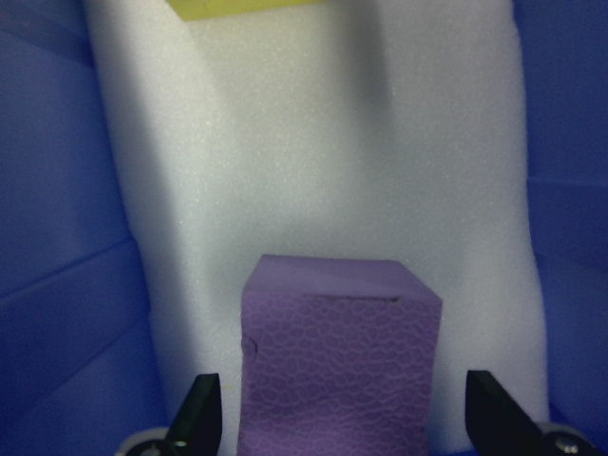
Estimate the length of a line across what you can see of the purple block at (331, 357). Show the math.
Real size ~ 5.9 cm
Opposite edges: (243, 355), (434, 360)
Size in the image = sqrt((434 - 243)**2 + (360 - 355)**2) = 191 px
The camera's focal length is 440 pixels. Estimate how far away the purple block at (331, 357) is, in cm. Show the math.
Depth = focal length * real size / size in the image = 440 * 5.9 / 191 = 13.6 cm
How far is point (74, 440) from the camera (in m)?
0.14
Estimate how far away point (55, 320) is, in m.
0.13
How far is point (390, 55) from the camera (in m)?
0.18
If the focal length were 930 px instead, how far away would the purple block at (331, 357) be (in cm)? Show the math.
Depth = focal length * real size / size in the image = 930 * 5.9 / 191 = 28.7 cm
